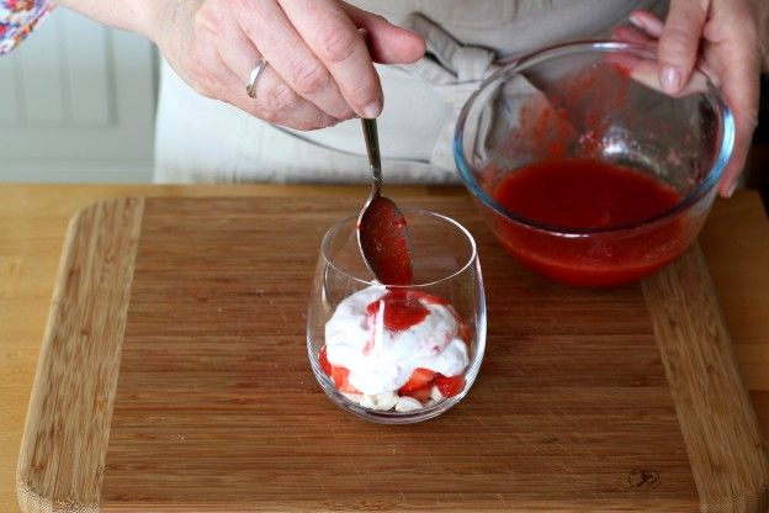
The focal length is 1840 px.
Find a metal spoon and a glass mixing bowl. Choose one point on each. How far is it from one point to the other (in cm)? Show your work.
Metal spoon: at (382, 223), depth ≈ 101.2 cm
Glass mixing bowl: at (582, 136), depth ≈ 114.6 cm
Offset across the image ≈ 13.7 cm
Depth offset = 114.6 - 101.2 = 13.4 cm
Total distance = √(offset across the image² + depth offset²) = √(13.7² + 13.4²) = 19.2 cm
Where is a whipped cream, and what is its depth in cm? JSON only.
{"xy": [392, 347], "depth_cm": 93.7}
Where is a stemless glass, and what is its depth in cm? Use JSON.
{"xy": [430, 280], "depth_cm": 100.5}
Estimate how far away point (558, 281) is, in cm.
107.5
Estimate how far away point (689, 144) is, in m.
1.12
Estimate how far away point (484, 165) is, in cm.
111.5
